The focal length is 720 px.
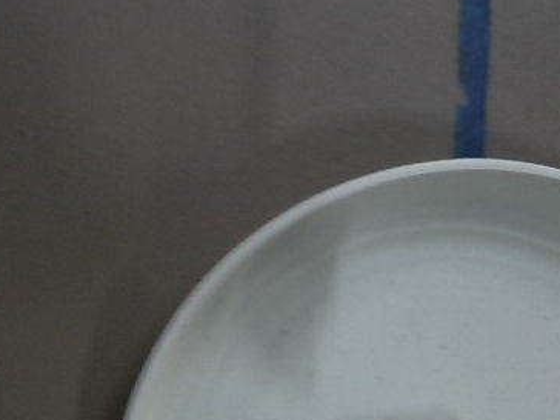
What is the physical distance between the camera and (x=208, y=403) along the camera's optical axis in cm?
20.1

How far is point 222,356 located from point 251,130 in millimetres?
66

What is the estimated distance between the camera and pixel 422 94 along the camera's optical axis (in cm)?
21.9

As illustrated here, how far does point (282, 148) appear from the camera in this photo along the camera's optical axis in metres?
0.213

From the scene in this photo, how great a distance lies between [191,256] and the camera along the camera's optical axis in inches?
8.28

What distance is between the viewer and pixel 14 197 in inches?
7.99

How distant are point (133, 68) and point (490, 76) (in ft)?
0.352

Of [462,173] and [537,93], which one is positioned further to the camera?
[537,93]

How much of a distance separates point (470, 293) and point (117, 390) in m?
0.108

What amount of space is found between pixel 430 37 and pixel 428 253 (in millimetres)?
65

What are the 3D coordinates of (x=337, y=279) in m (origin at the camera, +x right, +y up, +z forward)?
(0.016, -0.020, 0.207)

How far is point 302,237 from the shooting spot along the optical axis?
19.4cm

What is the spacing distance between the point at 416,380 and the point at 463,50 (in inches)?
3.93

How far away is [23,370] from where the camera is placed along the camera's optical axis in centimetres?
20.4

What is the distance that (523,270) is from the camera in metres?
0.217

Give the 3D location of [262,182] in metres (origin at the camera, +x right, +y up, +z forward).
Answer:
(-0.005, 0.008, 0.213)

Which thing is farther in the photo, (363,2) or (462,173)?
(363,2)

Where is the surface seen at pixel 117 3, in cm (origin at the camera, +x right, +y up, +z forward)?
(-4.7, 6.0, 20.5)

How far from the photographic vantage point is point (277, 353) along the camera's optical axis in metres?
0.206

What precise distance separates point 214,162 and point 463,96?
78mm
